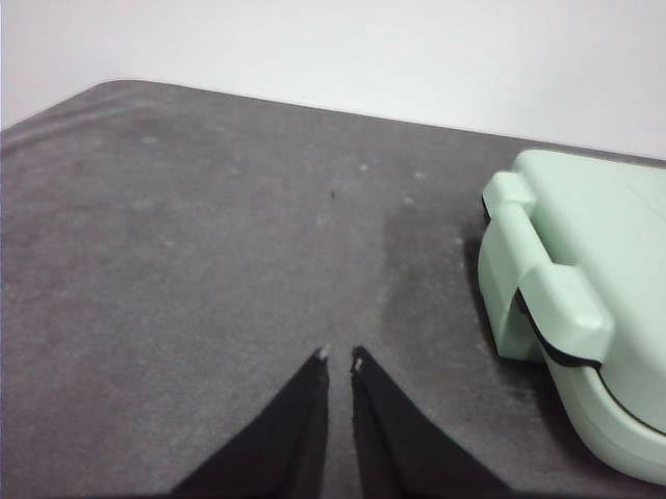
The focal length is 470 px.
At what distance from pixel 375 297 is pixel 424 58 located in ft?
1.482

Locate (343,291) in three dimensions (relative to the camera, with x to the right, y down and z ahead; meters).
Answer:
(0.002, 0.030, 0.339)

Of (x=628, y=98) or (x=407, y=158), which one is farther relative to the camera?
(x=628, y=98)

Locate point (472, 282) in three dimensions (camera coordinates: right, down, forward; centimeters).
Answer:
(10.3, 2.5, 36.9)

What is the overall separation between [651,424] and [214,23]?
0.670m

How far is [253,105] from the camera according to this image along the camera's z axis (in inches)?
26.50

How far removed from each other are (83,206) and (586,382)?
1.237 ft

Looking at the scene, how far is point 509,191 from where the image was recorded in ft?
1.076

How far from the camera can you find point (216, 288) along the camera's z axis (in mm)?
323

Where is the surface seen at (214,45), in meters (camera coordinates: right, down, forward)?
(-0.177, -0.289, 0.668)

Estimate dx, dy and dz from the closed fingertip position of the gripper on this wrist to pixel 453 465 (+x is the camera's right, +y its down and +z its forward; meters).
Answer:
(0.016, 0.003, -0.052)

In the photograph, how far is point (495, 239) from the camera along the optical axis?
0.315 metres

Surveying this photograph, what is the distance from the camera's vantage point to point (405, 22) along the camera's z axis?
639 mm

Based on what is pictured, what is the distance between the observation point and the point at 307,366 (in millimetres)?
107

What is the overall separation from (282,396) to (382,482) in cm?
2.5

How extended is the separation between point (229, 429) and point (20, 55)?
714mm

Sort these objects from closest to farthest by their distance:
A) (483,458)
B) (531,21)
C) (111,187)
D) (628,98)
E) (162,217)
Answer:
1. (483,458)
2. (162,217)
3. (111,187)
4. (531,21)
5. (628,98)

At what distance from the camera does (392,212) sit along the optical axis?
0.449m

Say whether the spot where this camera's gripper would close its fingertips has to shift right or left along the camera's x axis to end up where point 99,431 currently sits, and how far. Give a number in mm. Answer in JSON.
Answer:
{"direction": "left", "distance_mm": 115}

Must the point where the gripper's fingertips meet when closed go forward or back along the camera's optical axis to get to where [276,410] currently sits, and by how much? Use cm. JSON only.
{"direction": "back", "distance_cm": 3.4}

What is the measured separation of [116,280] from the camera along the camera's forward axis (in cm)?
31.7

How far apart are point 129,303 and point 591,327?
261 mm

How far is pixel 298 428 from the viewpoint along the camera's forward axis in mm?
82

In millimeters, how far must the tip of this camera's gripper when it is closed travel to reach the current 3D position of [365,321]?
193

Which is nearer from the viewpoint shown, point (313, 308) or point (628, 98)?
point (313, 308)

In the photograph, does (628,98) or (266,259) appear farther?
(628,98)

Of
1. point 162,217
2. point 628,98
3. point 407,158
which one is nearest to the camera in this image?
point 162,217
